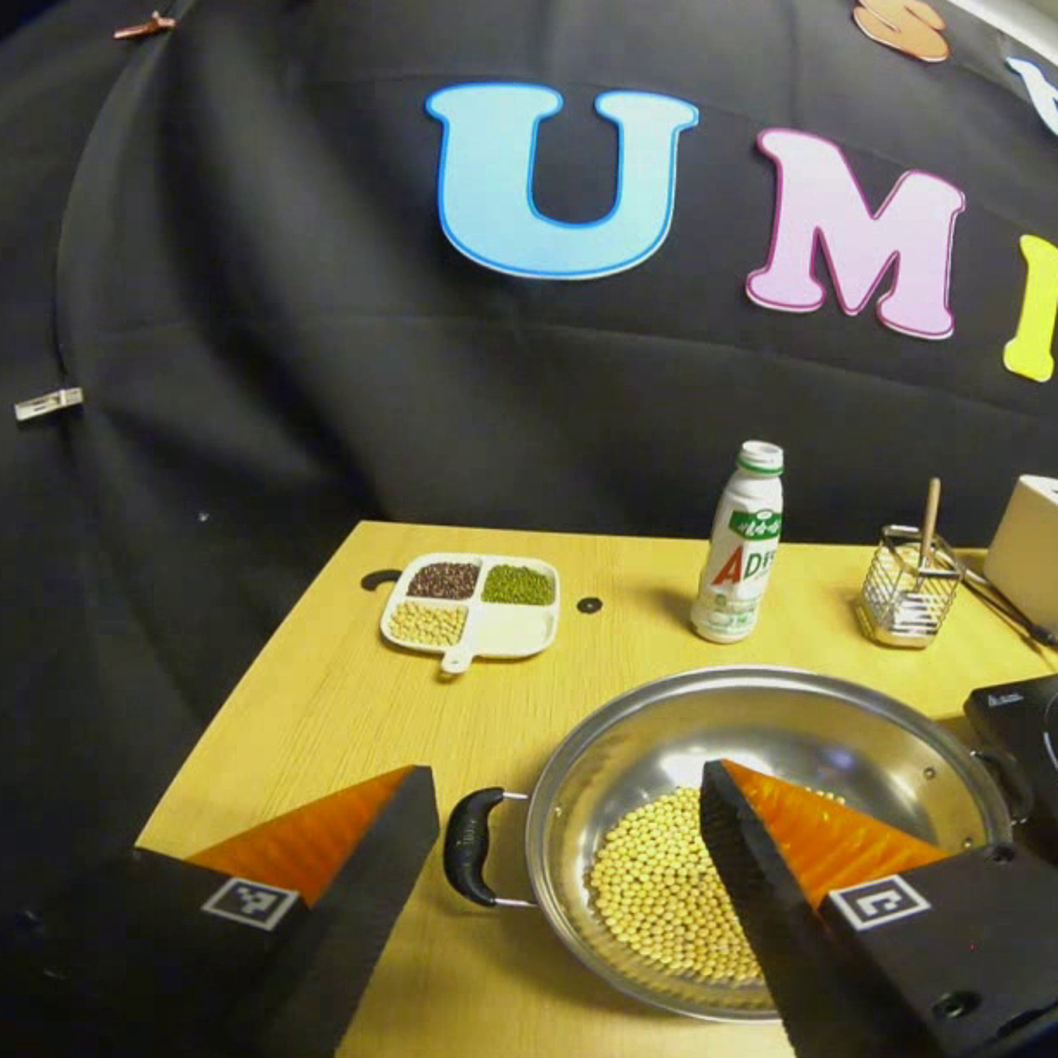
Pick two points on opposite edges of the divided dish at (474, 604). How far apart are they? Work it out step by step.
True size ~ 16.1 cm
Edges: (385, 610), (557, 619)
Apparent size = sqrt((557 - 385)**2 + (619 - 610)**2) = 172 px
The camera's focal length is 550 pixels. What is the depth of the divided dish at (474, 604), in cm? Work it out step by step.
Distance = focal length * true size / apparent size = 550 * 16.1 / 172 = 51.5 cm
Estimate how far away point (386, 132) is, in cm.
49.3
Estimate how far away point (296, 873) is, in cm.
7.7
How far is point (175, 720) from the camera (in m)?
0.62
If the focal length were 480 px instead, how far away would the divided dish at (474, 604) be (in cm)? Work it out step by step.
Distance = focal length * true size / apparent size = 480 * 16.1 / 172 = 44.9 cm
